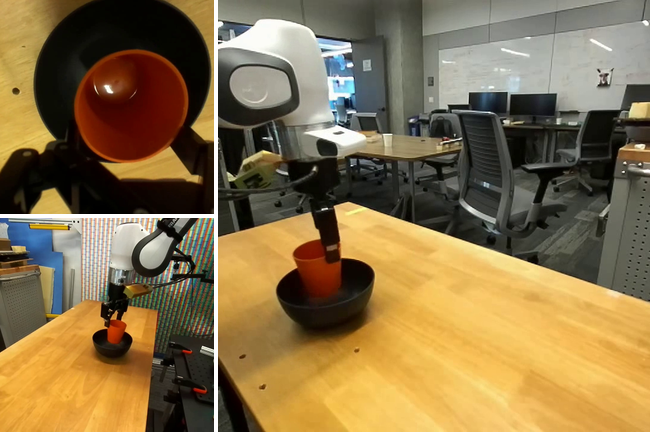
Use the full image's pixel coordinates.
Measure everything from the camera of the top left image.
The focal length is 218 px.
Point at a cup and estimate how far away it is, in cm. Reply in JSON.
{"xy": [133, 118], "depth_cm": 20.1}
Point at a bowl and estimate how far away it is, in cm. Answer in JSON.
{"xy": [62, 68], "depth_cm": 24.2}
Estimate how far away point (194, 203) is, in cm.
8.4
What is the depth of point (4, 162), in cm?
31.9
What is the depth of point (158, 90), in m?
0.18
